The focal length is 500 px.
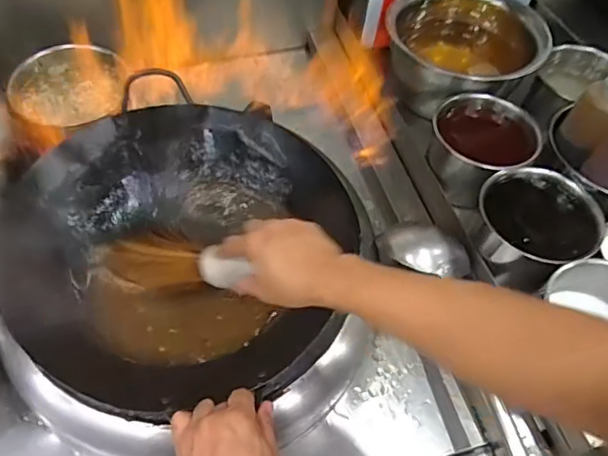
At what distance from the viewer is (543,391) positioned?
1.154ft

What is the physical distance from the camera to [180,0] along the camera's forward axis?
714 millimetres

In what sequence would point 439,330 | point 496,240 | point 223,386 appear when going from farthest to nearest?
point 496,240 > point 223,386 > point 439,330

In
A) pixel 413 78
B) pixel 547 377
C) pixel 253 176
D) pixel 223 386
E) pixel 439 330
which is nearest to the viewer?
pixel 547 377

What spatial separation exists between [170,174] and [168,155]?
0.03m

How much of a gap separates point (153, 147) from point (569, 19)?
3.106 ft

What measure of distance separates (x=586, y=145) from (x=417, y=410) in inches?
17.18

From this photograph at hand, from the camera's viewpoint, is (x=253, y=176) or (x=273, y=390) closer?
(x=273, y=390)

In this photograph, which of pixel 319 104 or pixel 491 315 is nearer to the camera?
pixel 491 315

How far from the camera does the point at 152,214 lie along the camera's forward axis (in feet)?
2.47

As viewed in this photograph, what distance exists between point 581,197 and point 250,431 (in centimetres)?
55.8

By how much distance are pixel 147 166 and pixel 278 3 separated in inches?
23.11

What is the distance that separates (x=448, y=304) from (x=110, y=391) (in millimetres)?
367

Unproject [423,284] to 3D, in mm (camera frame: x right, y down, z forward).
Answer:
(99, 47, 426)

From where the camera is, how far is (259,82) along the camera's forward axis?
2.451 feet

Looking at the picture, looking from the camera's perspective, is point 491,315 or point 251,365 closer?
point 491,315

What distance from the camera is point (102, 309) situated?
0.64m

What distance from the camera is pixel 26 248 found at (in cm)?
56.0

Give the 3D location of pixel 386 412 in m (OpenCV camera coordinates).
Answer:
(0.116, 0.262, 0.722)

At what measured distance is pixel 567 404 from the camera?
0.34 m

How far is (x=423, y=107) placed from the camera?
900 mm

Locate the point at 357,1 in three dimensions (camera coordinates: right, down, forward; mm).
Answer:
(105, -449, 1008)

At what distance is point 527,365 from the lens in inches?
14.08
